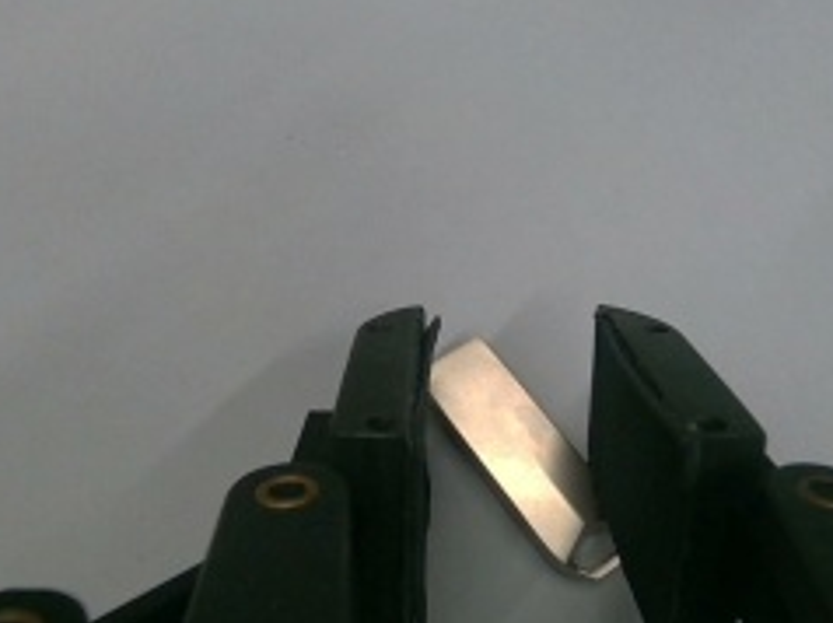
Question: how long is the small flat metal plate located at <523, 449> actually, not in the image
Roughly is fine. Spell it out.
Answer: four centimetres

